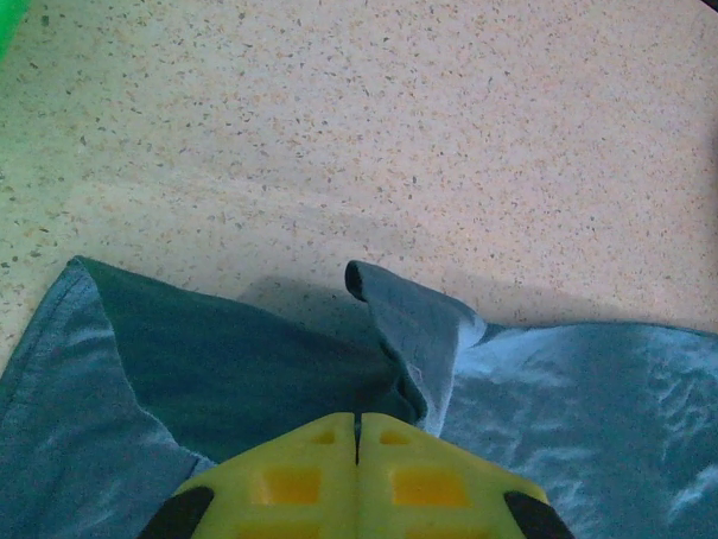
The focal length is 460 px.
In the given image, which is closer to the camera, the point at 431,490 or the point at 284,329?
the point at 431,490

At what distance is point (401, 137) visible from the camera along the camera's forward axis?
0.970 ft

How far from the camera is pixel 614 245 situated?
1.254 ft

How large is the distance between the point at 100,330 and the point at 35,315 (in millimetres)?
28

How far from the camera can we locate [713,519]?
0.420m

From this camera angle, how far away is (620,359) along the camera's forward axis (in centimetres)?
37.7

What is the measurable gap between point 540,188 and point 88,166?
0.972 feet

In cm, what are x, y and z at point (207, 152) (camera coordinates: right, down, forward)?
(-8.0, -6.2, 24.2)

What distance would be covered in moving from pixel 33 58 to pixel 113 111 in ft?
0.126

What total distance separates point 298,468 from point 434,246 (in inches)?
9.61

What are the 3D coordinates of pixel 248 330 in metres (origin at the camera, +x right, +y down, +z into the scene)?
(-0.058, 0.032, 0.241)

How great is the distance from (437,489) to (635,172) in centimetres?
41.5

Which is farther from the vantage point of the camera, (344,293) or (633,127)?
(633,127)

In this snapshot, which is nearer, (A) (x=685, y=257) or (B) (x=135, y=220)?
(B) (x=135, y=220)

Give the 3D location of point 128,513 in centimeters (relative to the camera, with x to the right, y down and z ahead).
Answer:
(-10.8, 11.5, 21.3)

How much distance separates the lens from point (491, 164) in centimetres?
32.8

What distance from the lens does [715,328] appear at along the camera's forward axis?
0.441 m

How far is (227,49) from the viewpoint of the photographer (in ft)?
0.817

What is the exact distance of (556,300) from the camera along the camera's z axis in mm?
350

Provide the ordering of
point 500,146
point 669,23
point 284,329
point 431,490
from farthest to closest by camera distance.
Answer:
1. point 669,23
2. point 500,146
3. point 284,329
4. point 431,490

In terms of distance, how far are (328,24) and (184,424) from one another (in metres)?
0.237

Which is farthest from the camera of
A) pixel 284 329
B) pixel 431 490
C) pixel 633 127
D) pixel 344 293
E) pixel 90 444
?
pixel 633 127

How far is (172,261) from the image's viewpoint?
0.761 feet
